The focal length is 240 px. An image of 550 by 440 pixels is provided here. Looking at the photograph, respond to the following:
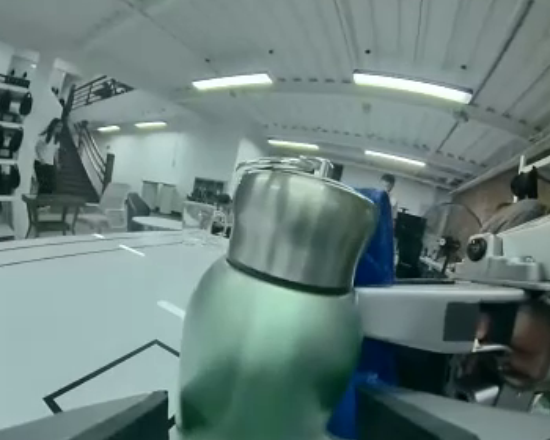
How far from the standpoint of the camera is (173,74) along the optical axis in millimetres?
3458

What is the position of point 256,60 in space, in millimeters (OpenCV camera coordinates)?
(-208, -2093, 2910)

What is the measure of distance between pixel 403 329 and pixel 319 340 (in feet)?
0.148

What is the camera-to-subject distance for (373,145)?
14.761ft

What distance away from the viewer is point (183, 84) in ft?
12.352

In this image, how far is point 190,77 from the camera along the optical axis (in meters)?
3.537

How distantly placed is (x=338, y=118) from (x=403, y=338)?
177.84 inches

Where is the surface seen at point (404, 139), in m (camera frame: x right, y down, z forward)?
(2.343, -1.538, 4.095)

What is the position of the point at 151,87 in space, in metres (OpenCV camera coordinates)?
(-2.054, -2.373, 3.672)

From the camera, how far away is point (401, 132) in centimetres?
390.8

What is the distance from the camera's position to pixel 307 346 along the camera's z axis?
0.243 ft

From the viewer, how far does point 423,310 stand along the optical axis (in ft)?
0.296

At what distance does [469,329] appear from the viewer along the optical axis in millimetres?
83

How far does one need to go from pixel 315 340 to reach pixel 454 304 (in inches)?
2.64

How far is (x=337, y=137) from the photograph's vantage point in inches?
185.79
